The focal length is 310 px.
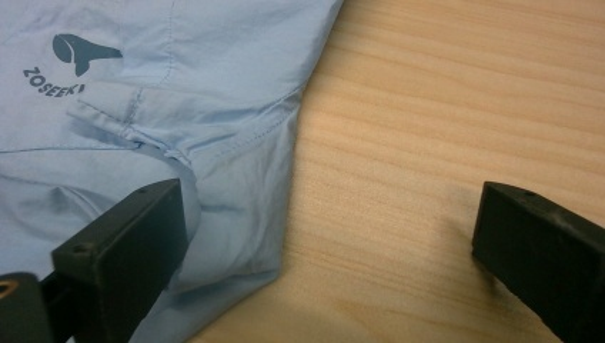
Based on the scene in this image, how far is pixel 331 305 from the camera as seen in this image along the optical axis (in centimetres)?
9.1

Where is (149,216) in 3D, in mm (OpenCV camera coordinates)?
(-34, 10, 69)

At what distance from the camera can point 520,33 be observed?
0.144 meters

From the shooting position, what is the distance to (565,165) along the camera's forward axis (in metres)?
0.113

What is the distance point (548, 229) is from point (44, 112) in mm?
150

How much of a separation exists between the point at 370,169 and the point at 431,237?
0.031 metres

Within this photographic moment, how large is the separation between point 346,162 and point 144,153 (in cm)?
6.8

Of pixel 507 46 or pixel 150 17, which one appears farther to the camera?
pixel 507 46

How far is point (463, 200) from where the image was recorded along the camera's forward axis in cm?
10.6

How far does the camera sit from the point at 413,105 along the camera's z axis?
125 millimetres

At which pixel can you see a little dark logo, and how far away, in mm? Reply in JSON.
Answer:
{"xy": [84, 53], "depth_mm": 125}

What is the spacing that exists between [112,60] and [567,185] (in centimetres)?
17.6

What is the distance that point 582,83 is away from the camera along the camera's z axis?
0.130 meters

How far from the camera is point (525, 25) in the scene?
147 millimetres

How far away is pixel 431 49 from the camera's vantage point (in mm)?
139

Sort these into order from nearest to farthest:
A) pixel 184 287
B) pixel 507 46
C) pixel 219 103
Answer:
1. pixel 184 287
2. pixel 219 103
3. pixel 507 46

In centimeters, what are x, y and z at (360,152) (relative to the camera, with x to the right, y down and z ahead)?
(2.2, -0.7, 11.5)
